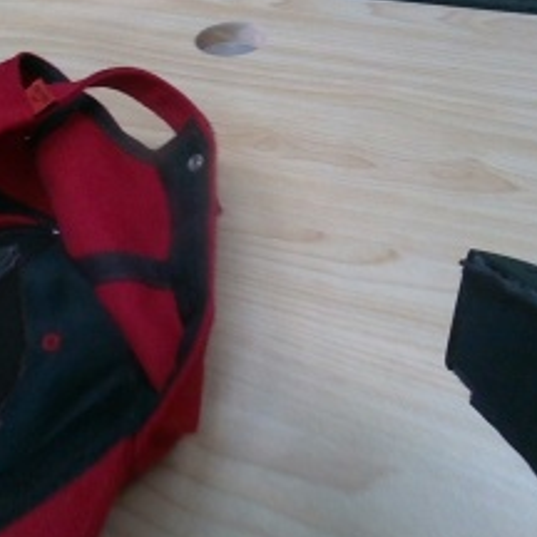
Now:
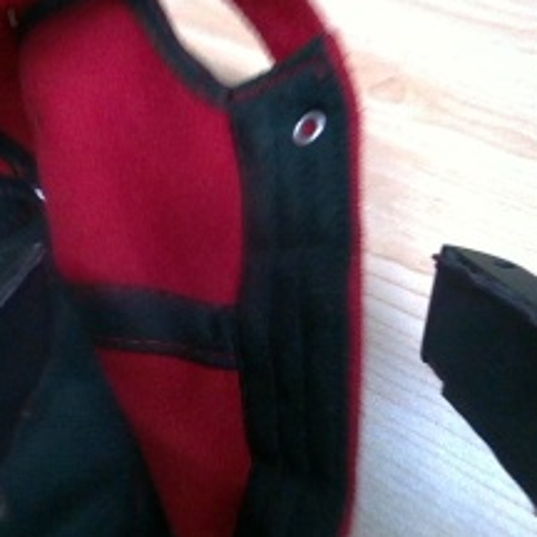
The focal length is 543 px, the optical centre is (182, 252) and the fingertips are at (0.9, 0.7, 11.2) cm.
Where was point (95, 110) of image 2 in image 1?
[80, 174]
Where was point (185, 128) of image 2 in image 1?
[131, 174]
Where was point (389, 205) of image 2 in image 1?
[269, 207]
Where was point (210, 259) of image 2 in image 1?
[151, 235]
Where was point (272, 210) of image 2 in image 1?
[179, 206]
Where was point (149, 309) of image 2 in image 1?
[119, 261]
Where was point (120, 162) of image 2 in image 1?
[98, 197]
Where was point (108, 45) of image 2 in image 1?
[82, 140]
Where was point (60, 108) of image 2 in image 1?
[61, 176]
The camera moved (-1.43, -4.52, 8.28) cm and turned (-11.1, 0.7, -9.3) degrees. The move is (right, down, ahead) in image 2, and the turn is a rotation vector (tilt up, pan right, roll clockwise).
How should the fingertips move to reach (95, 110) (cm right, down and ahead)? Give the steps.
Match in image 1: (80, 174)
Lens distortion: small
With the camera's turn undone = (80, 174) rotated by (11.1, -0.7, 9.3) degrees = (91, 45)
Disparity in y = 45 - 110 = -65 px
Pixels from centre = 45 - 252 = -207 px
Depth = (focal length * move down - pixels from centre * move ahead) / disparity = (543 * (-4.52) - (-207) * 8.28) / (-65) = (-2454.36 - (-1713.96)) / (-65) = -740.4 / (-65) = 11.4 cm
Right of the camera = (x - centre x) * depth / focal length = (95 - 182) * 11.4 / 543 = -1.8 cm
Down from the camera = (y - centre y) * depth / focal length = (110 - 252) * 11.4 / 543 = -3.0 cm
From the fingertips = (right, down, depth) - fingertips = (-1.8, -3.0, 11.4) - (0.9, 0.7, 11.2) = (-2.7, -3.7, 0.2) cm
If I closed now, would that point be between the fingertips? no
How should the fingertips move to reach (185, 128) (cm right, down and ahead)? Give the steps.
Match in image 1: (131, 174)
Lens distortion: small
With the camera's turn undone = (131, 174) rotated by (11.1, -0.7, 9.3) degrees = (144, 54)
Disparity in y = 54 - 128 = -74 px
Pixels from centre = 54 - 252 = -198 px
Depth = (focal length * move down - pixels from centre * move ahead) / disparity = (543 * (-4.52) - (-198) * 8.28) / (-74) = (-2454.36 - (-1639.44)) / (-74) = -814.92 / (-74) = 11.0 cm
Right of the camera = (x - centre x) * depth / focal length = (185 - 182) * 11.0 / 543 = 0.1 cm
Down from the camera = (y - centre y) * depth / focal length = (128 - 252) * 11.0 / 543 = -2.5 cm
From the fingertips = (right, down, depth) - fingertips = (0.1, -2.5, 11.0) - (0.9, 0.7, 11.2) = (-0.8, -3.2, -0.2) cm
If I closed now, would that point be between the fingertips? no
